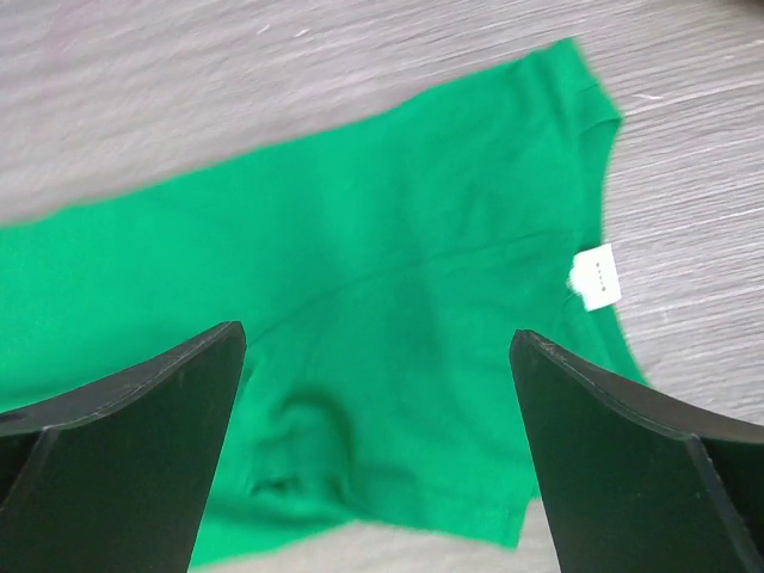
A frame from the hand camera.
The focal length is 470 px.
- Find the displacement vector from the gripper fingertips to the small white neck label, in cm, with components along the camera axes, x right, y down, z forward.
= 10.9, -2.4, 8.7
